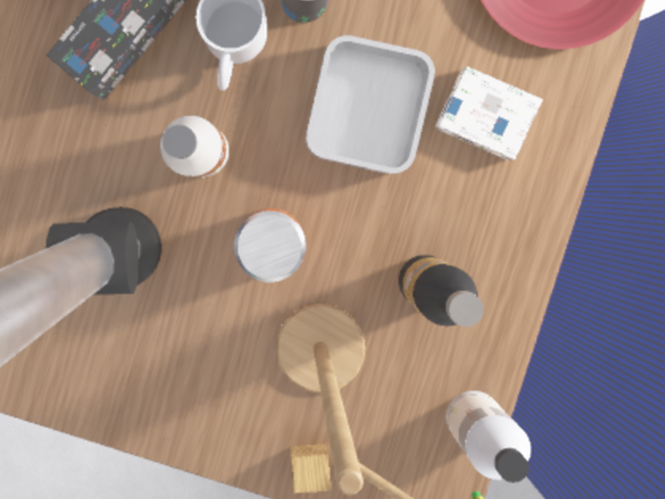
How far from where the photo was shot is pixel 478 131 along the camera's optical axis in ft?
3.220

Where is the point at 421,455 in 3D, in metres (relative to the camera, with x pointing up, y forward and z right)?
(-0.238, 1.038, 0.101)

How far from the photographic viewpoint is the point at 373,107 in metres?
1.002

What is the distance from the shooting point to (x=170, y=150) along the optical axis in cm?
76.8

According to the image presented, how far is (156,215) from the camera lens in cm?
100.0

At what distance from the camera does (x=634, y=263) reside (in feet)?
4.640

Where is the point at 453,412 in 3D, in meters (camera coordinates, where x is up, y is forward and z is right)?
(-0.182, 1.009, 0.133)

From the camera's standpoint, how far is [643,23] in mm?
1689

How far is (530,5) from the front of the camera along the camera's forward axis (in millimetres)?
1002

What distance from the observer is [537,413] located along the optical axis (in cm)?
162.7
